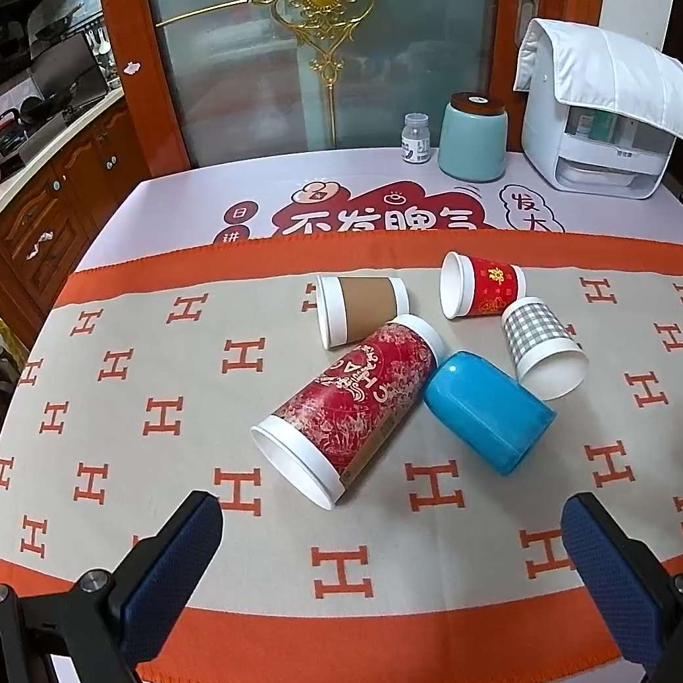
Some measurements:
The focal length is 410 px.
I need the width of the tall red cup at <347, 409>. Answer in millimeters. Digits only. Answer: 78
What's the overall length of the tall red cup at <347, 409> (millimeters)? Digits only. Answer: 193
The white appliance at <601, 133> to the tall red cup at <347, 409>, how far (millimeters)? Digits only. Answer: 666
Estimate the true distance between the orange-and-beige cloth at <126, 436> and the brown-sleeved cup at <360, 314>. Answer in millimeters. Digits only. Answer: 297
Quick check: how far is the pale teal canister at <473, 136> from the small jar at <416, 137> (millimeters)? Digits only. Answer: 120
